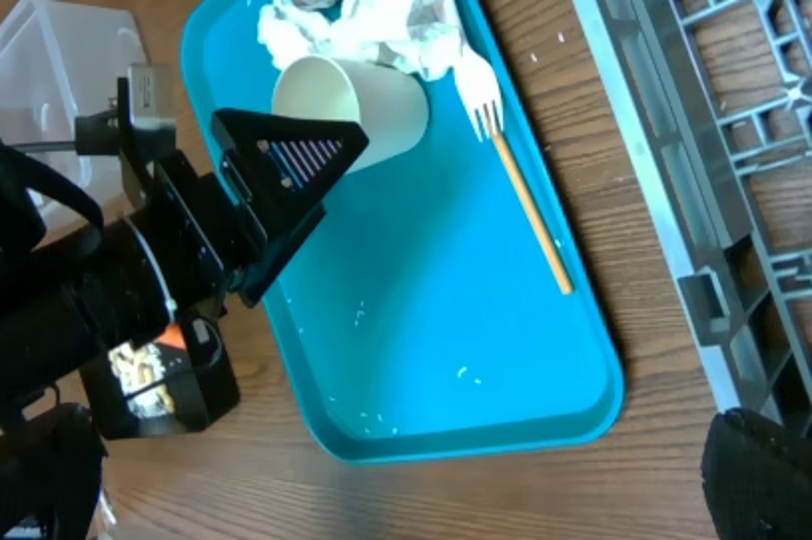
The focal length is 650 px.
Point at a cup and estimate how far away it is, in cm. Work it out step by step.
Location: (330, 88)
Edge pixels: (297, 60), (411, 146)
Apparent size = sqrt((411 - 297)**2 + (146 - 60)**2) = 143 px
Physical size ~ 9.1 cm
Depth = focal length * physical size / apparent size = 650 * 9.1 / 143 = 41.4 cm
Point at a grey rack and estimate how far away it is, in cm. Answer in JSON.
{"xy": [693, 140], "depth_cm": 28.5}
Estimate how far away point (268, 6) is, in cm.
49.0
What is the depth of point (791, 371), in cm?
31.0
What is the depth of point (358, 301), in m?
0.51
